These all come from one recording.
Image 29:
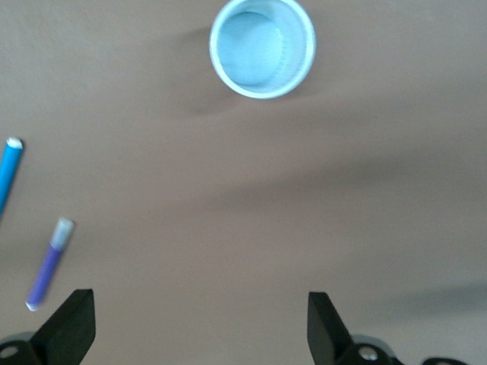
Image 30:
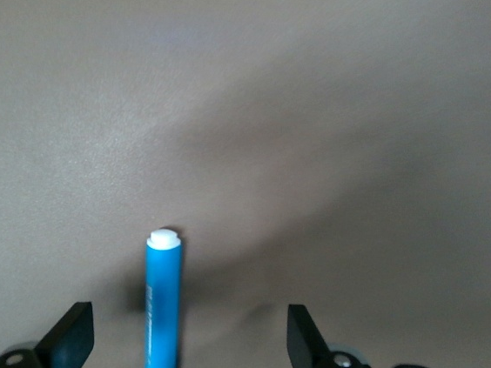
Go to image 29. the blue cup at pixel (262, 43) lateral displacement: Right 50 millimeters.
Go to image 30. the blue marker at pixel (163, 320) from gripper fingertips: 15 millimeters.
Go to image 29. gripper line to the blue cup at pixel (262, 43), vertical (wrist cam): Up 166 millimeters.
